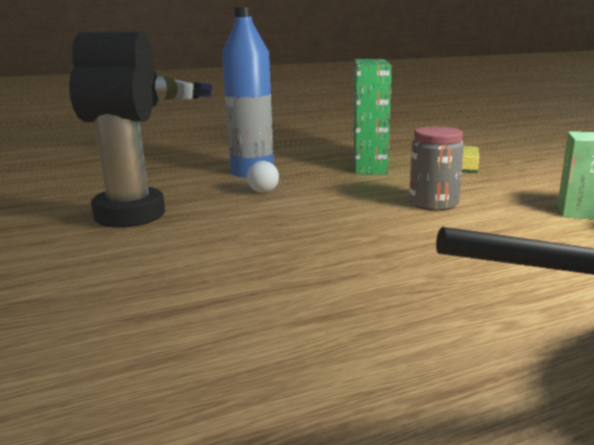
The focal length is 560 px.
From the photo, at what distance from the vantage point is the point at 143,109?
0.837 m

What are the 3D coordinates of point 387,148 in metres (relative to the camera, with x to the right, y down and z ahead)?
(0.178, -0.145, 1.082)

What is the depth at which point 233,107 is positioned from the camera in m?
1.062

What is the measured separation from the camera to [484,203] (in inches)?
36.35

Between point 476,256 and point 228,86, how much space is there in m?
0.739

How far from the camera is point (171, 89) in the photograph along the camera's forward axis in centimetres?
125.3

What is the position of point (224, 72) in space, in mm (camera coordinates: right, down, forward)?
(-135, -281, 1057)

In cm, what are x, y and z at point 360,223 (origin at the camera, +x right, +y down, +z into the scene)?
(9.7, 0.2, 84.9)

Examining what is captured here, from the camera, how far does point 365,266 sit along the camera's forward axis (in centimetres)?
70.6

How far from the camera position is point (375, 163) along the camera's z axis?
109.5 centimetres

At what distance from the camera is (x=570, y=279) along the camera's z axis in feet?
2.141

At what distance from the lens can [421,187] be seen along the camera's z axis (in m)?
0.885

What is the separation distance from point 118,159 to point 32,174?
417mm

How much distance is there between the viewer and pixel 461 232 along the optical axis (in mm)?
424

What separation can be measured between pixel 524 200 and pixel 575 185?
113 millimetres

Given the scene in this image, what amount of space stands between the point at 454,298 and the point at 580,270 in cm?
19.6

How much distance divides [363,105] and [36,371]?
0.741 metres
